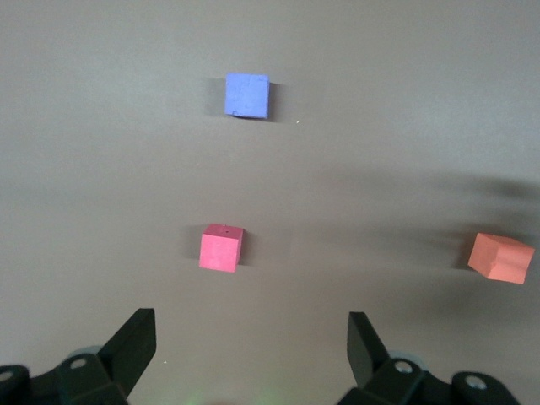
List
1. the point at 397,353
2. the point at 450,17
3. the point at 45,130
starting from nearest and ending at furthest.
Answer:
the point at 450,17 < the point at 45,130 < the point at 397,353

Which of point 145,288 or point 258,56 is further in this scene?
point 145,288

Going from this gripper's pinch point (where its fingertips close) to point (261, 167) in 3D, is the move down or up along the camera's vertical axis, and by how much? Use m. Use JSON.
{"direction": "up", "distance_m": 0.128}

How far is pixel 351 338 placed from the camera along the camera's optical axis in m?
0.14

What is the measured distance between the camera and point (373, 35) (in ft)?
1.66

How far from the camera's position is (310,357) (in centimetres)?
63.9

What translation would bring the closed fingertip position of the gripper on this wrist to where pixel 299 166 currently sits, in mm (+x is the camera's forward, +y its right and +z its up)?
(390, 55, 129)

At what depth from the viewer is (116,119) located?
0.55 meters

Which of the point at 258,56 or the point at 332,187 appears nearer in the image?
the point at 258,56

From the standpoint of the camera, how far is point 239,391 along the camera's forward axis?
2.176ft

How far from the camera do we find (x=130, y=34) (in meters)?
0.51

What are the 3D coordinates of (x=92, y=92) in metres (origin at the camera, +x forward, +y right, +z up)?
(0.536, -0.298, 0.188)

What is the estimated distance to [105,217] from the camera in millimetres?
585

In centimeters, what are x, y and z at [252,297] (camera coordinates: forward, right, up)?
(61.3, -3.7, -17.1)

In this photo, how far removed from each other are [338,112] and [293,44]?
0.13 m

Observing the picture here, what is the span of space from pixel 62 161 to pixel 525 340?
0.91 m

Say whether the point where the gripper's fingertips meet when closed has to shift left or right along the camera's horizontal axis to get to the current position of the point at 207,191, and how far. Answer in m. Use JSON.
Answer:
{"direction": "left", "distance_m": 0.102}

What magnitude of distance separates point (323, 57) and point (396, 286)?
419 millimetres

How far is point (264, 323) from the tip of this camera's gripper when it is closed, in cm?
48.8

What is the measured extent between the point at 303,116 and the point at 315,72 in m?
0.07

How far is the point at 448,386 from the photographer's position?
10.2 cm

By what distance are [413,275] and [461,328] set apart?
5.81 inches

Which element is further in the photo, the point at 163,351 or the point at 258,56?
the point at 163,351

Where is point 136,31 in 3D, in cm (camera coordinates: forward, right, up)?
(51.3, -21.6, 27.6)

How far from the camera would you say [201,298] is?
617 mm

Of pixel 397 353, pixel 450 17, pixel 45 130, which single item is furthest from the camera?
pixel 397 353

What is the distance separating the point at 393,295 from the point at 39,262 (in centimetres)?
66.6
